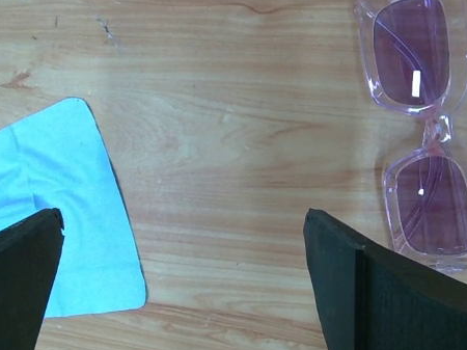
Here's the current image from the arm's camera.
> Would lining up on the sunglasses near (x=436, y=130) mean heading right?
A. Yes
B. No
A.
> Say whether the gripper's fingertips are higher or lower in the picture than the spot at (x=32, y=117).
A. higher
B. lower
B.
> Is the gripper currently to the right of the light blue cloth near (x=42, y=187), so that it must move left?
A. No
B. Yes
B.
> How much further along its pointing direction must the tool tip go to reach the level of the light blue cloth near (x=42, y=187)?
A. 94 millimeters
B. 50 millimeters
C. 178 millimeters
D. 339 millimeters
A.
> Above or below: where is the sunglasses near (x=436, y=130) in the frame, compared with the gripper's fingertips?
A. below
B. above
B.
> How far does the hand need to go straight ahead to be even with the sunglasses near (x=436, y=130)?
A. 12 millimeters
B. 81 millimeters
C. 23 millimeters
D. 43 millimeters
B.
